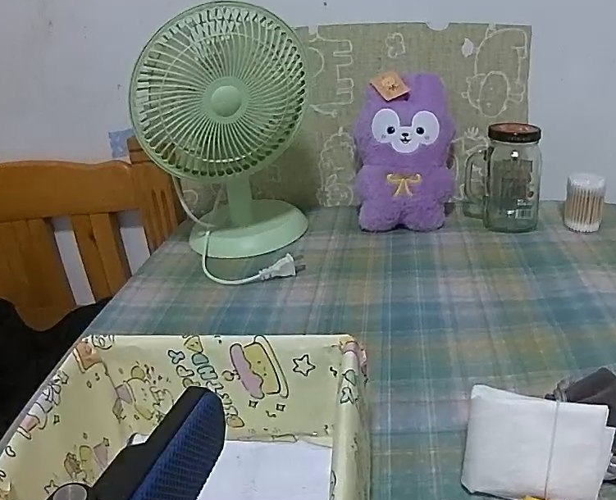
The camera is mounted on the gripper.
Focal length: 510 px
How far away from the viewer does the spot at pixel (42, 403) sit (mm)?
272 millimeters.

In this picture, how far from the camera is the spot at pixel (578, 147) (mm)?
The depth is 690 millimeters.

distance the spot at pixel (42, 403) and the spot at pixel (262, 114)
Report lengths in mm.
400 millimeters or so.

depth from camera for the spot at pixel (495, 405)
Report lengths in mm.
Depth: 277 millimeters.

What's the straight distance from the spot at pixel (69, 217) over to the spot at pixel (156, 188) (mm)?
Just about 214 millimeters.

Say the depth of the spot at pixel (262, 114). Report lengths in mm.
Close to 567 millimeters.

Please determine whether the spot at pixel (156, 188) is closer to the camera than the spot at pixel (513, 370). Answer yes or no.
no

Depth reading at the spot at pixel (69, 217) (mm)?
Its depth is about 865 millimeters.

